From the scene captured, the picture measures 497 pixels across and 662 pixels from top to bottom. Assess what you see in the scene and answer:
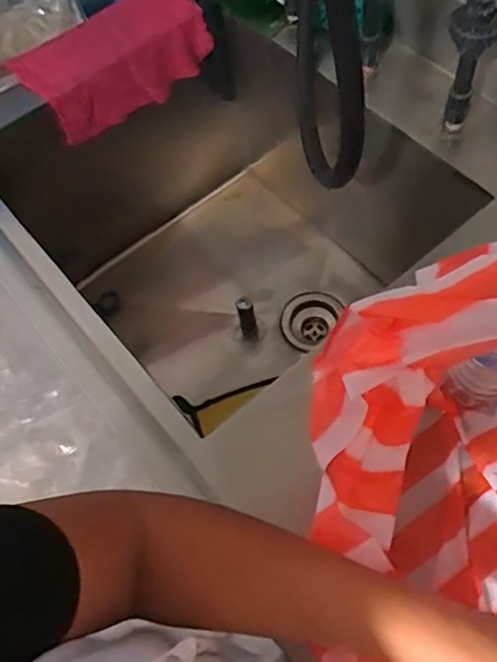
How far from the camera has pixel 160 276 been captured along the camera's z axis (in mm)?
1225

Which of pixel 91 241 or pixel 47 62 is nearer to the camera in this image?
pixel 47 62

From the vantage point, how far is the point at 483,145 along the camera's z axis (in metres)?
0.711

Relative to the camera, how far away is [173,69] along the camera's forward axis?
92.7 centimetres

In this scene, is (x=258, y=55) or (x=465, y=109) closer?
(x=465, y=109)

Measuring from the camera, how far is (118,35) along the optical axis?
852 mm

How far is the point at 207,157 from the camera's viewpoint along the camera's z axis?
44.71 inches

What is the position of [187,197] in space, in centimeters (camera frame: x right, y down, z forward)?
(-12.1, -27.2, 120.2)

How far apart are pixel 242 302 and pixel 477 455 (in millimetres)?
513

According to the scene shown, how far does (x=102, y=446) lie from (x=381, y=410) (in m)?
0.353

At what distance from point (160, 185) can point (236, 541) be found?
0.899 m

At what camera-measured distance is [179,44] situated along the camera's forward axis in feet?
2.988

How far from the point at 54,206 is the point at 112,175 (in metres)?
0.114

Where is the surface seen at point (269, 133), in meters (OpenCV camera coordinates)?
(0.044, -0.386, 1.147)

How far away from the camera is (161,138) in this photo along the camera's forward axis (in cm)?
104.4

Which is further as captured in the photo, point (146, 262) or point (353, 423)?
point (146, 262)

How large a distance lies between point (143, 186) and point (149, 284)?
0.675 ft

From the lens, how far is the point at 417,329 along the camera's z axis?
33.0 cm

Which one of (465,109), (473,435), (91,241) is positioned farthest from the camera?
(91,241)

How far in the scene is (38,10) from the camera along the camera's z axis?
97.9 centimetres

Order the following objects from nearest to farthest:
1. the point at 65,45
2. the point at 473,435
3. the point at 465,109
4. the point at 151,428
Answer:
the point at 473,435, the point at 151,428, the point at 465,109, the point at 65,45

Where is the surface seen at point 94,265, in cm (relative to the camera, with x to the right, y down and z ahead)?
(-31.0, -13.5, 123.1)

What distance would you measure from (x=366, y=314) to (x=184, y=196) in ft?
2.996
